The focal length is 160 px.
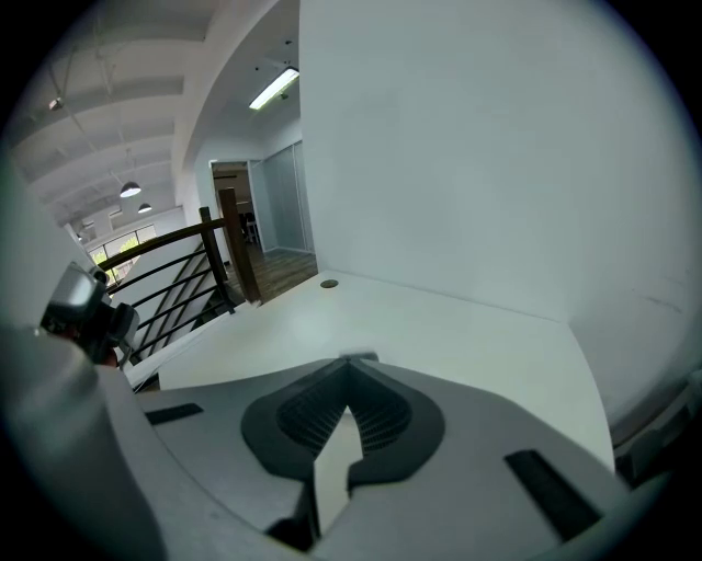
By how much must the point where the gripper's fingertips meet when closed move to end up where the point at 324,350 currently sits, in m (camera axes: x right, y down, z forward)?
(-0.043, 0.089, 0.201)

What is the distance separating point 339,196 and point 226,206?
4.567 ft

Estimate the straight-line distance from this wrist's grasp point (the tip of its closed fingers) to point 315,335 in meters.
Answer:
0.260

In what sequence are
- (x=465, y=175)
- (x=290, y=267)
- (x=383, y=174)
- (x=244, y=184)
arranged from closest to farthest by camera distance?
(x=465, y=175), (x=383, y=174), (x=290, y=267), (x=244, y=184)

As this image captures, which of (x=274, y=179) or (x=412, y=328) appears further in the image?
(x=274, y=179)

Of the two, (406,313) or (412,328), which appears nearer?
(412,328)

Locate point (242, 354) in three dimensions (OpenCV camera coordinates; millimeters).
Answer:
(-226, 162, 296)

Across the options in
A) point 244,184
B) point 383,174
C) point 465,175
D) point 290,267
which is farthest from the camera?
point 244,184

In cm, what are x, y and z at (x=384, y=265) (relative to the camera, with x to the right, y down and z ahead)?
(11.4, -4.1, 52.6)

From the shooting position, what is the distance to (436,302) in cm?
42.1

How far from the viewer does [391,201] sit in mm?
430

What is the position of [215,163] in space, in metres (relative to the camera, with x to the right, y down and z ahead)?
(-3.391, -2.909, 2.968)

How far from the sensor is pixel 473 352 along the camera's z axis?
0.265 m

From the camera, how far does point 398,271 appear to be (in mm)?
505

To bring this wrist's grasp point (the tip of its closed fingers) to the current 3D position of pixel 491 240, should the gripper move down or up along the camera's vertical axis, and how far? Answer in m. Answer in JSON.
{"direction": "up", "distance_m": 0.144}

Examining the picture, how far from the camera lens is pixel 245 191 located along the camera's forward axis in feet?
12.798

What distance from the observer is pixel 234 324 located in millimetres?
381

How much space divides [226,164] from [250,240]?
7.834 ft

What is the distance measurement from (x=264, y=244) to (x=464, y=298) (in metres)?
4.994

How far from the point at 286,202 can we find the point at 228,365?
4284 mm

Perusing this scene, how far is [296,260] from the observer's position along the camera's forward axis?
3648mm

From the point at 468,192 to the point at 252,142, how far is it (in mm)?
5020

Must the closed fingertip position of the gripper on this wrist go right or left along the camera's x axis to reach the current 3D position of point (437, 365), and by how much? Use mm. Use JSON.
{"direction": "right", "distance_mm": 164}

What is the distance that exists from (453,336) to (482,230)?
259mm

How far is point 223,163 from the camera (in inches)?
123.00

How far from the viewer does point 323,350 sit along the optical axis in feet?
1.010

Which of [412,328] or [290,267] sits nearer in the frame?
[412,328]
